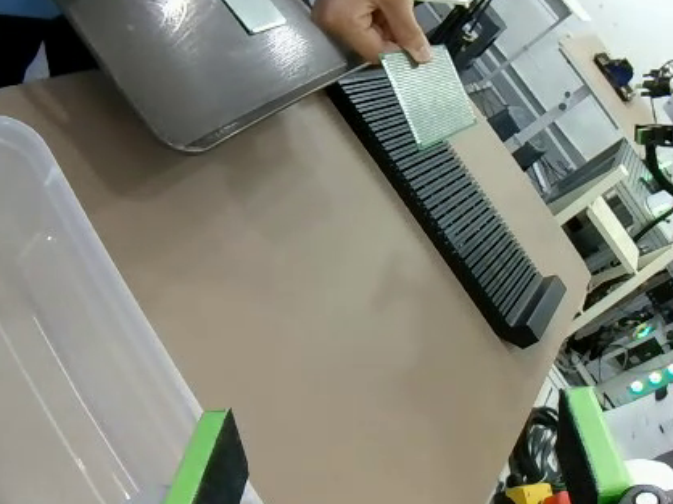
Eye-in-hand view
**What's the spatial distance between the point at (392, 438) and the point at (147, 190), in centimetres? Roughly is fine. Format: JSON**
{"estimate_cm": 33}

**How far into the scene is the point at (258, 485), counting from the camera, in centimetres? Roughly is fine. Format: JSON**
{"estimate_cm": 43}

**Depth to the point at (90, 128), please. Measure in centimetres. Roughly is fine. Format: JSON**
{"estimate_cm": 49}

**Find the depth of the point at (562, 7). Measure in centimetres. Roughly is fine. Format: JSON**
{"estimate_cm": 312}

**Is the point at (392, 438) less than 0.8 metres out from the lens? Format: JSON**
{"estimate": true}

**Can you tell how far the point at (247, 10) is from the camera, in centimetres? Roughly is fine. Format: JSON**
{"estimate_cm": 62}

